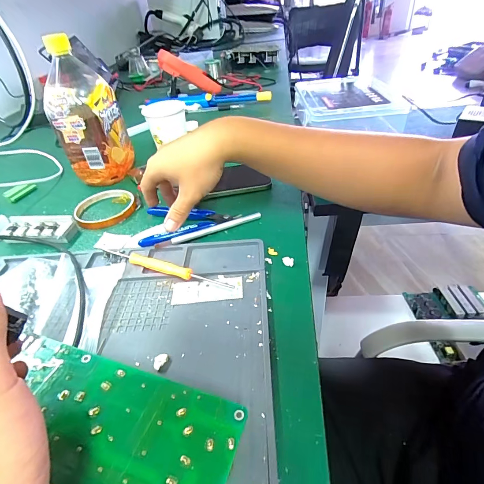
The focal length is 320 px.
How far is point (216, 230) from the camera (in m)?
0.38
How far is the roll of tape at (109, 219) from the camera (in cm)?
44.7
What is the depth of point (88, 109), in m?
0.43
